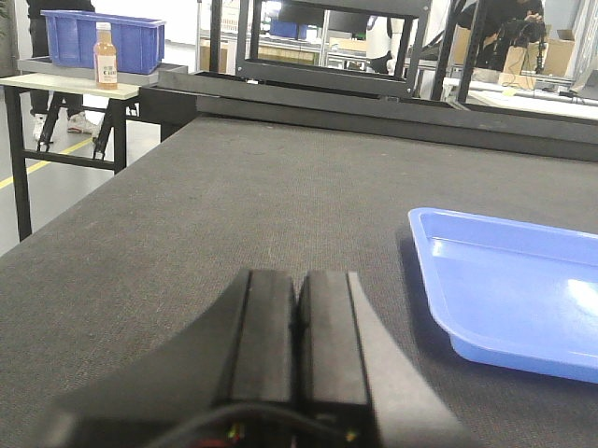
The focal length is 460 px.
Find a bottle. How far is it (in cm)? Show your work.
Pixel: (106, 61)
Opposite edges: (103, 22), (106, 88)
Apparent span = √((106 − 103)² + (88 − 22)²) = 66 px
Actual span ≈ 18.0 cm
Distance from the camera = focal length × actual span ÷ apparent span = 460 × 18.0 ÷ 66 = 125.5 cm
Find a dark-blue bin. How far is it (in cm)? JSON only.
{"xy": [140, 43], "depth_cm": 145.3}
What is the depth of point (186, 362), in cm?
7.5
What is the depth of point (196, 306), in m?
0.359
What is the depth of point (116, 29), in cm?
143.7
